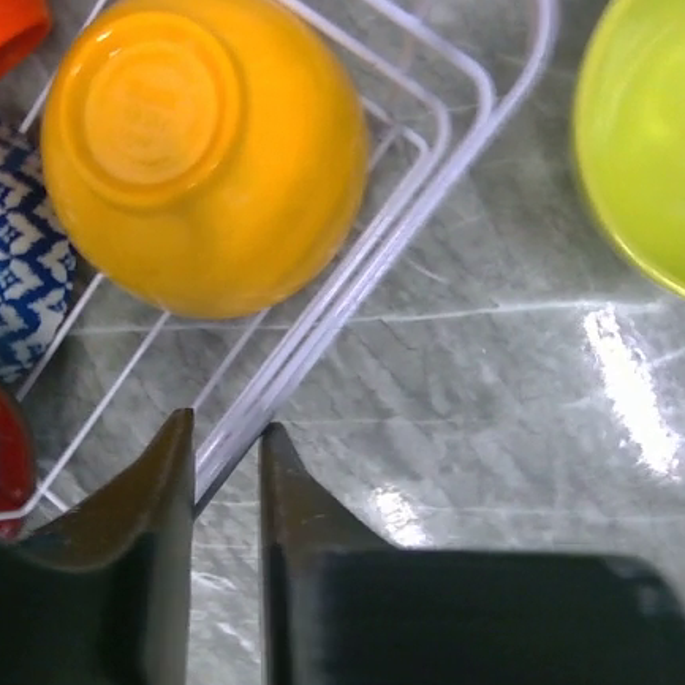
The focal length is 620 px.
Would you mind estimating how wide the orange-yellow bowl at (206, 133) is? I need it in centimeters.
roughly 9.4 cm
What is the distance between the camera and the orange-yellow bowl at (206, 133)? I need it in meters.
About 0.164 m.
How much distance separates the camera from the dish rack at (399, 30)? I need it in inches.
About 9.0 in from the camera.
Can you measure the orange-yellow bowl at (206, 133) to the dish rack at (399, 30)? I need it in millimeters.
Best guess: 111 mm.
